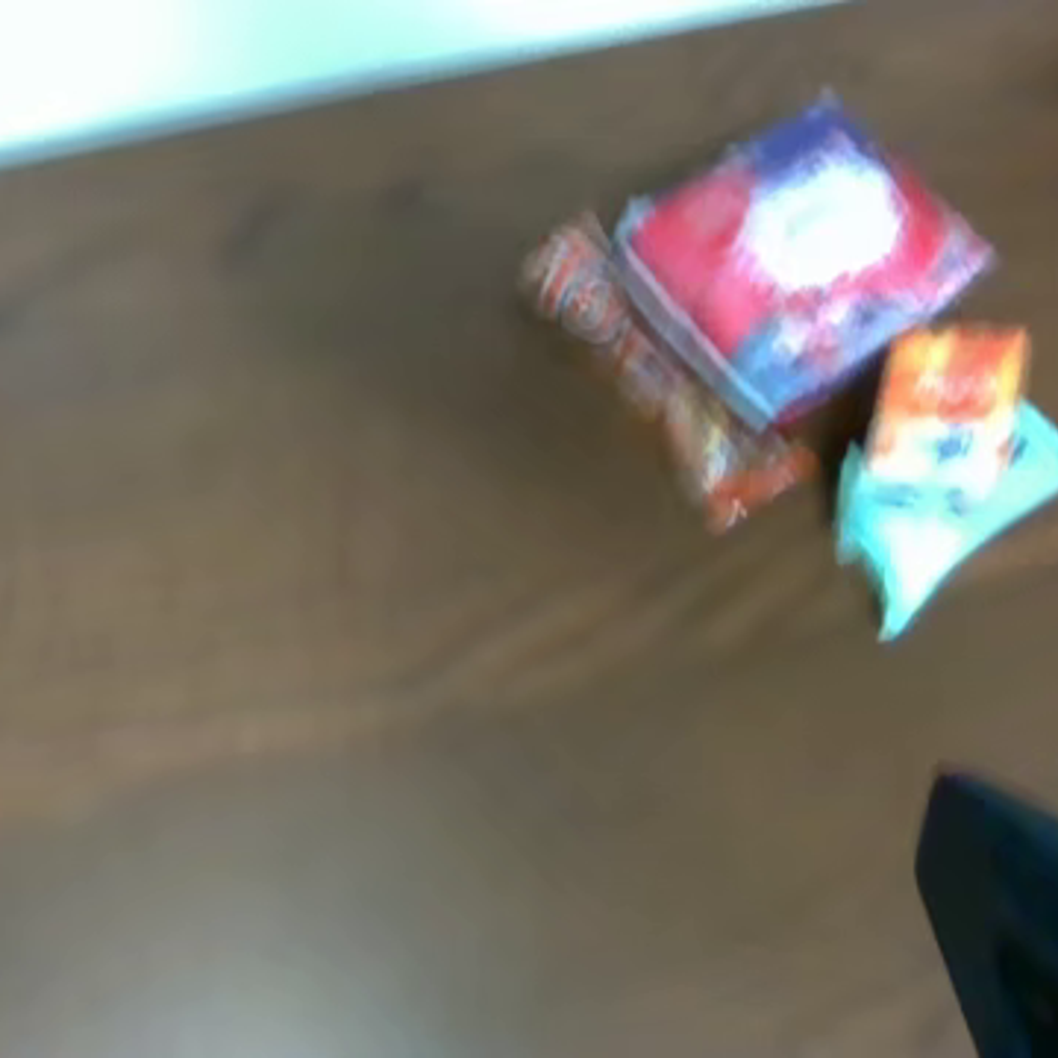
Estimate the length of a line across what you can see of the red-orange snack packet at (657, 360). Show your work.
Real span ~ 16.8 cm
Edges: (554, 232), (769, 500)
Span in pixels = sqrt((769 - 554)**2 + (500 - 232)**2) = 344 px
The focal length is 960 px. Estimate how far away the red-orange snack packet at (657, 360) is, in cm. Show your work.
Distance = focal length * real span / span in pixels = 960 * 16.8 / 344 = 46.9 cm
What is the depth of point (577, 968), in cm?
39.6
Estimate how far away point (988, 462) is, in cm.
40.6
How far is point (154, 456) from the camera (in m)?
0.467
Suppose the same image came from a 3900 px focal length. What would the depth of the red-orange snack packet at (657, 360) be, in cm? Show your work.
Distance = focal length * real span / span in pixels = 3900 * 16.8 / 344 = 190.5 cm
